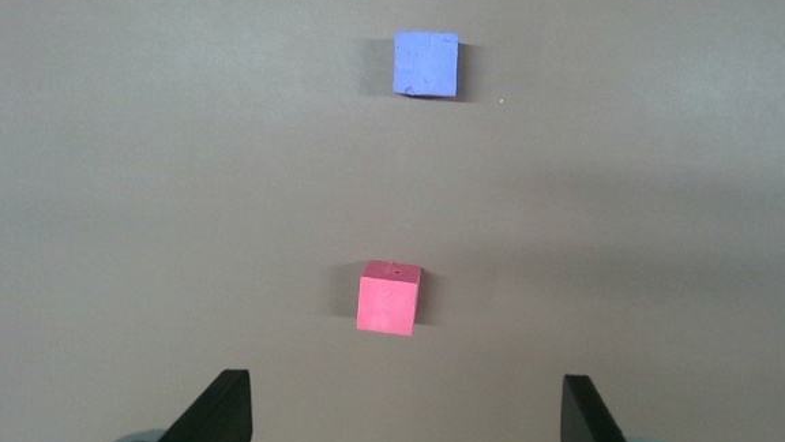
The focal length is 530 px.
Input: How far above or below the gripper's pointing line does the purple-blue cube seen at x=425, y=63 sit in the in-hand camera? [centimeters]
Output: 16.8 centimeters up
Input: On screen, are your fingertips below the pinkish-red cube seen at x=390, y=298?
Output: yes
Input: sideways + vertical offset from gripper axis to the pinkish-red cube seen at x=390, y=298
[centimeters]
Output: 4.3 centimeters to the left and 6.9 centimeters down
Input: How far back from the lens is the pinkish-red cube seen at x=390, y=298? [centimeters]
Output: 55.4 centimeters
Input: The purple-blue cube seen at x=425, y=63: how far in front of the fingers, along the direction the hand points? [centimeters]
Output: 36.1 centimeters
